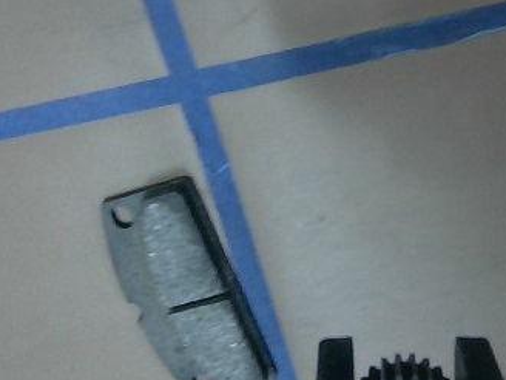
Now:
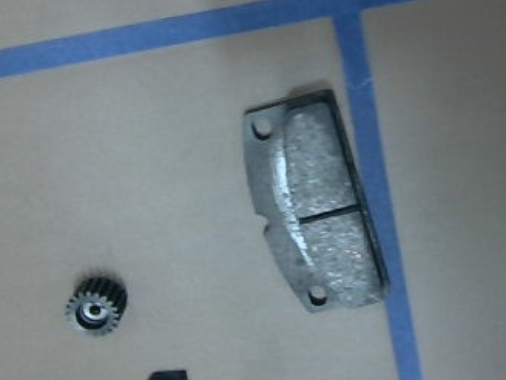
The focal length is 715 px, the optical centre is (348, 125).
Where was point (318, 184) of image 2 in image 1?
[182, 273]
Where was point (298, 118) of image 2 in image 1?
[152, 208]
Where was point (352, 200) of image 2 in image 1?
[219, 288]
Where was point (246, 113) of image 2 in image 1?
[105, 201]
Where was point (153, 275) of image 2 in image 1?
[33, 363]
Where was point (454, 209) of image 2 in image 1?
[331, 291]
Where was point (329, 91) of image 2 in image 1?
[186, 178]
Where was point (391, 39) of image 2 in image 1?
[244, 124]
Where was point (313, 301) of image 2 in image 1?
out of view
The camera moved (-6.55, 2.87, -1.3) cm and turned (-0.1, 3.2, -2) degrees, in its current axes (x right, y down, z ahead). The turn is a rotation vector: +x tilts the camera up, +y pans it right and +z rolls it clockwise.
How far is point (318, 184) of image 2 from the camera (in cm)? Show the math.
Same point in image 1: (182, 273)
Lens distortion: small
Without the rotation = (182, 273) rotated by (0.1, -3.2, 2) degrees = (134, 267)
Parallax in x = 134 - 318 = -184 px
Pixels from centre = 134 - 348 = -214 px
Depth = (focal length × move right - pixels from centre × move ahead) / parallax = (715 × (-6.55) - (-214) × (-1.3)) / (-184) = (-4683.25 - 278.2) / (-184) = -4961.45 / (-184) = 27.0 cm
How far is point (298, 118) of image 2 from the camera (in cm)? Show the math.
Same point in image 1: (152, 208)
Lens distortion: small
Without the rotation = (152, 208) rotated by (0.1, -3.2, 2) degrees = (106, 200)
Parallax in x = 106 - 298 = -192 px
Pixels from centre = 106 - 348 = -242 px
Depth = (focal length × move right - pixels from centre × move ahead) / parallax = (715 × (-6.55) - (-242) × (-1.3)) / (-192) = (-4683.25 - 314.6) / (-192) = -4997.85 / (-192) = 26.0 cm
